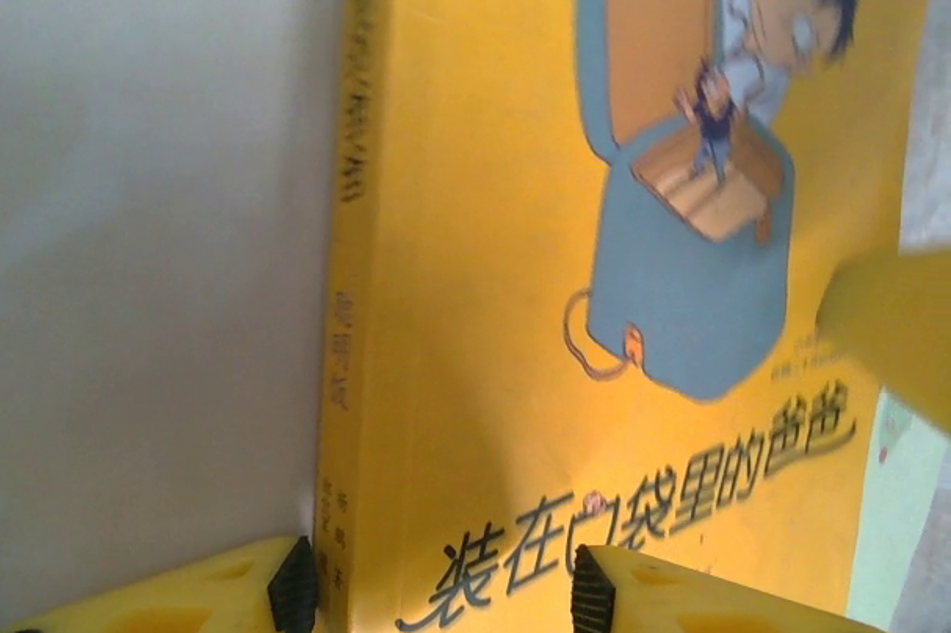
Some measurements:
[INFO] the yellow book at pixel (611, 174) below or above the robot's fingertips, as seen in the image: above
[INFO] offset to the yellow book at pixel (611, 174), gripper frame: right: 3 centimeters, up: 5 centimeters, forward: 3 centimeters
